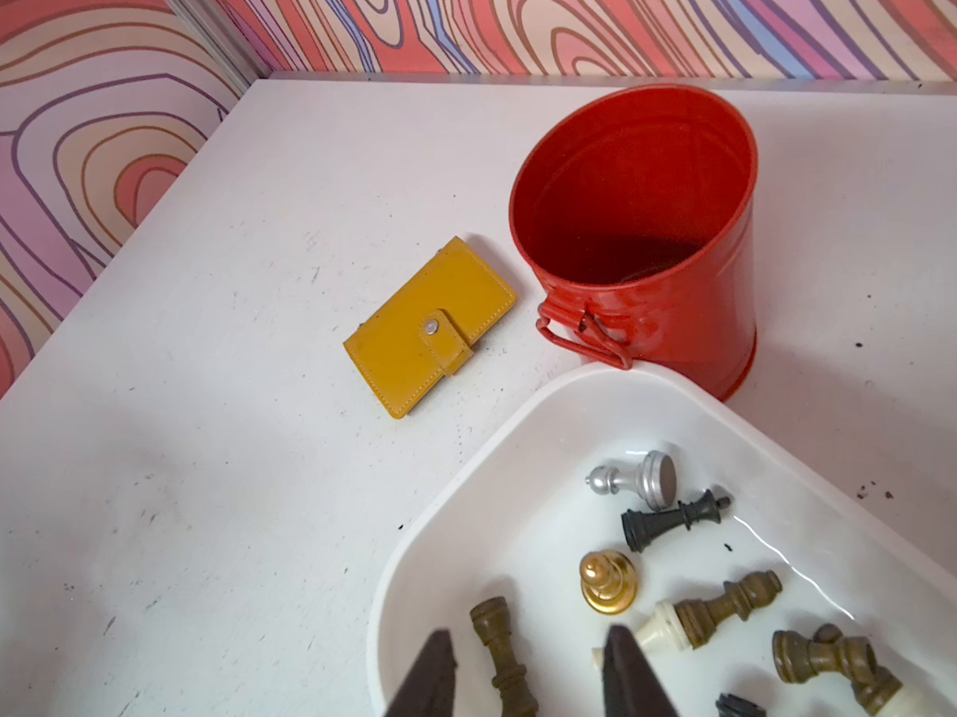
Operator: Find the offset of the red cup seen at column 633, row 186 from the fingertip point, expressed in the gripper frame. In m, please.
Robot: 0.047 to the right; 0.040 up; 0.198 forward
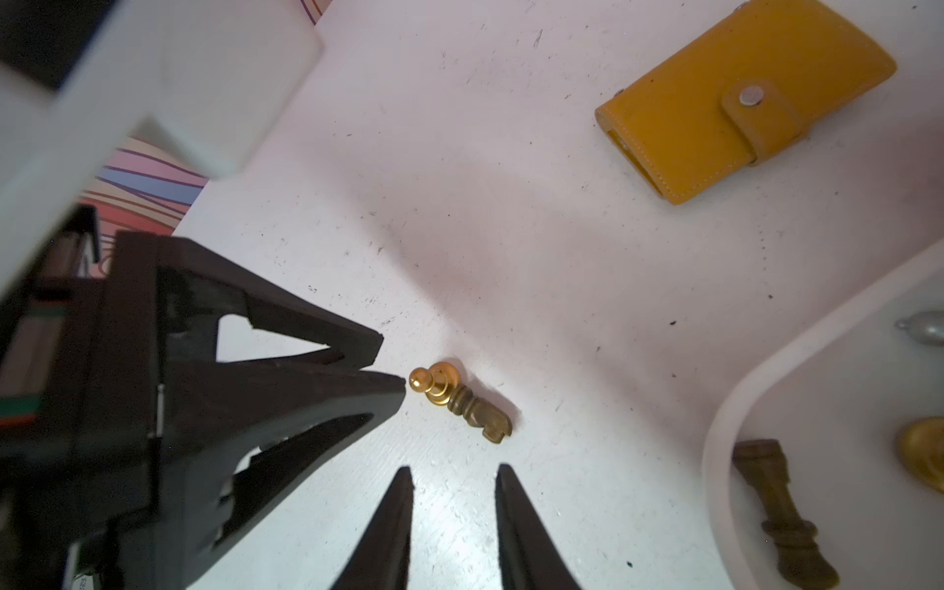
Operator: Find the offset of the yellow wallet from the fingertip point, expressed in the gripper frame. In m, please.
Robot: 0.147 to the right; 0.097 up; 0.138 forward
